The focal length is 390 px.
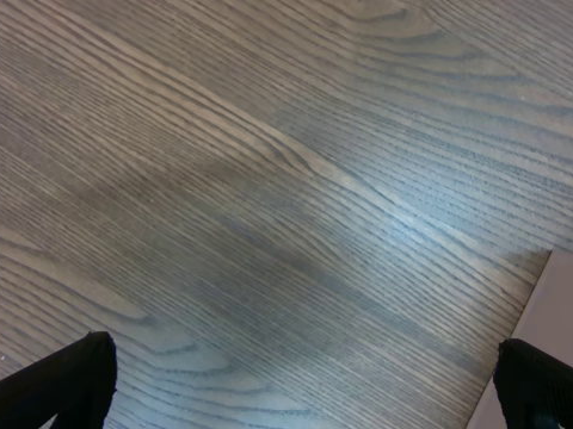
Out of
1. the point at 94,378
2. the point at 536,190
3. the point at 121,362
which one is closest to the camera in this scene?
the point at 94,378

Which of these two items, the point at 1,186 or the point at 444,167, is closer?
the point at 444,167

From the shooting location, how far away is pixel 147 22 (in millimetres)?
288

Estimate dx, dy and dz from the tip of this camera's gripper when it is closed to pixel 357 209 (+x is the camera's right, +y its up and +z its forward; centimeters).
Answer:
(4.6, 3.8, 17.9)

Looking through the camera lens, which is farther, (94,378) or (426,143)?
(426,143)

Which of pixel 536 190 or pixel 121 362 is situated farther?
pixel 121 362

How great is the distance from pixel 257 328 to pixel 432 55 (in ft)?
0.76

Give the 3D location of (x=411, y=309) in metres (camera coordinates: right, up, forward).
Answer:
(0.089, -0.068, 0.271)

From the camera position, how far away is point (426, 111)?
0.890ft

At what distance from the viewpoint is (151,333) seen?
11.22 inches

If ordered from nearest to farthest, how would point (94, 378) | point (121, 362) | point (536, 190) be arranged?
point (94, 378) → point (536, 190) → point (121, 362)

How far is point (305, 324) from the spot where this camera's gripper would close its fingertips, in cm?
18.7

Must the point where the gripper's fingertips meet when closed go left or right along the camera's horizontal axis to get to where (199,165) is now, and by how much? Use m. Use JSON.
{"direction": "left", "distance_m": 0.067}

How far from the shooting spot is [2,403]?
6.4cm

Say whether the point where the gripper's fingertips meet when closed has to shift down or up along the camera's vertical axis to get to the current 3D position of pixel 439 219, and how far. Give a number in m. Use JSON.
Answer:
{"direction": "up", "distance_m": 0.030}

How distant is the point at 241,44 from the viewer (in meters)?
0.28

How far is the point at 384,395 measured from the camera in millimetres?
272

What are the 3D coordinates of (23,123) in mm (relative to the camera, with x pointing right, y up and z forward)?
(-192, 67, 294)

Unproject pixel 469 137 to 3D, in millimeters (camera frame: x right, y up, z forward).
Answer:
(131, 55, 269)

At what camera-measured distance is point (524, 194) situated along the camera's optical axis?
0.871 ft

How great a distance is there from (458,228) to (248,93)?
0.586 feet

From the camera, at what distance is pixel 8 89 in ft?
0.97

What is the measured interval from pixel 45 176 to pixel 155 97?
0.10 metres

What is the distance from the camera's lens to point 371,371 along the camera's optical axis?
0.27 metres

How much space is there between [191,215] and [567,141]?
275mm

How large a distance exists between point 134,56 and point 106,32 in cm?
2.7

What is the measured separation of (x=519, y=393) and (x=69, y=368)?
0.312 feet
